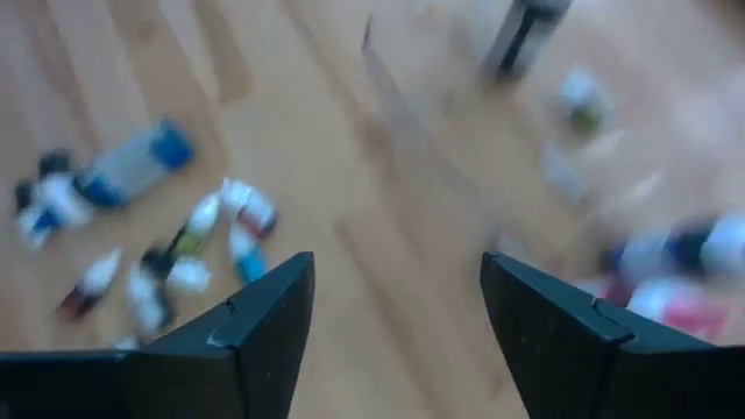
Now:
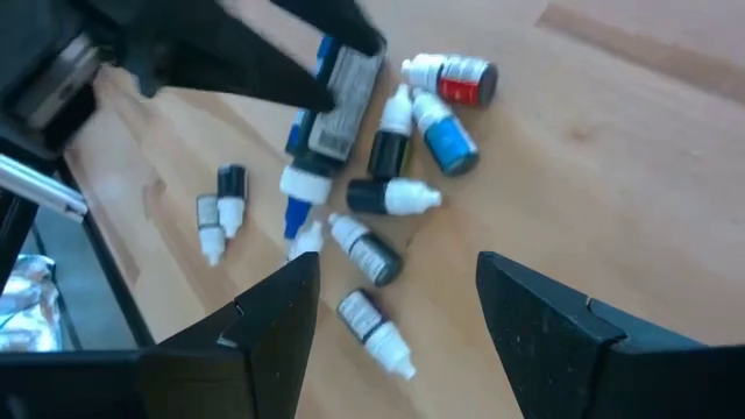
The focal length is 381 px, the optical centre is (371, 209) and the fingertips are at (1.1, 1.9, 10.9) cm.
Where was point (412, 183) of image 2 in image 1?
[201, 262]
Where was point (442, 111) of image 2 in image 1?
[240, 230]
